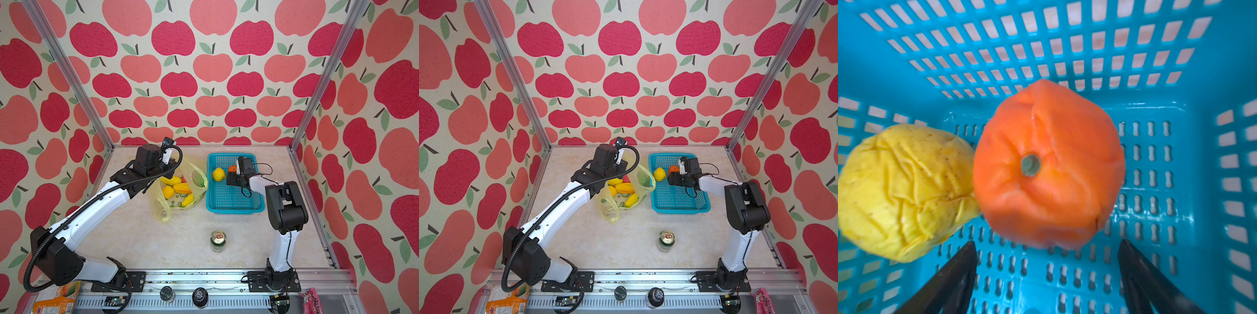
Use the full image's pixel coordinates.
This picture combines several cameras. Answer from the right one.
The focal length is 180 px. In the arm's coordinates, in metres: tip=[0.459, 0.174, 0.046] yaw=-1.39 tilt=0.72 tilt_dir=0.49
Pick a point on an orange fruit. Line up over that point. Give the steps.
Orange fruit: pixel (1048, 168)
Spot straight below the gripper: (1055, 236)
Error right in the picture ≈ 0.013 m (measured in the arm's xy plane; from this camera angle, the point appears left of the landing spot)
Error up in the picture ≈ 0.035 m
Picture right, in the arm's axes = (cos(yaw), sin(yaw)) = (cos(-1.39), sin(-1.39)) = (0.180, -0.984)
Picture up, in the arm's axes = (-sin(yaw), cos(yaw)) = (0.984, 0.180)
Move = error right · picture right + error up · picture up = 0.013 · (0.180, -0.984) + 0.035 · (0.984, 0.180) = (0.037, -0.006) m
Goal = tip + move = (0.459, 0.174) + (0.037, -0.006) = (0.496, 0.168) m
Distance to move = √(0.037² + (-0.006)²) = 0.037 m
Lined up to begin with (within 0.02 m)? 0.037 ≥ 0.02, so no
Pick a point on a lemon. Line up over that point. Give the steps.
Lemon: pixel (901, 190)
Spot straight below the gripper: (1055, 236)
Error right in the picture ≈ -0.061 m
Error up in the picture ≈ 0.028 m
Picture right, in the arm's axes = (cos(yaw), sin(yaw)) = (cos(-1.39), sin(-1.39)) = (0.180, -0.984)
Picture up, in the arm's axes = (-sin(yaw), cos(yaw)) = (0.984, 0.180)
Move = error right · picture right + error up · picture up = -0.061 · (0.180, -0.984) + 0.028 · (0.984, 0.180) = (0.017, 0.065) m
Goal = tip + move = (0.459, 0.174) + (0.017, 0.065) = (0.476, 0.239) m
Distance to move = √(0.017² + 0.065²) = 0.067 m
Lined up to begin with (within 0.02 m)? 0.067 ≥ 0.02, so no
